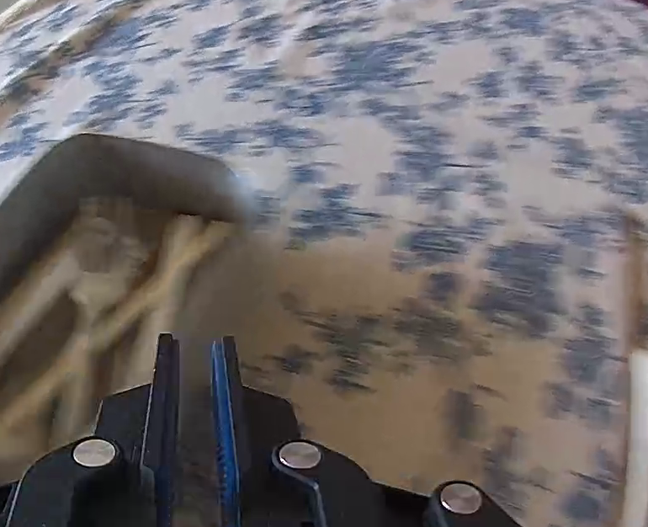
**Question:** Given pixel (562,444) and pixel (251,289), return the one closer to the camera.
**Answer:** pixel (562,444)

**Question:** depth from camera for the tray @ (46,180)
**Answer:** about 0.242 metres

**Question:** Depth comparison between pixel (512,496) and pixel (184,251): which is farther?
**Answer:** pixel (184,251)

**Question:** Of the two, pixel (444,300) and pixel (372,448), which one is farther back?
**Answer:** pixel (444,300)

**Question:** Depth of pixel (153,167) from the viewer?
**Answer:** about 0.253 metres

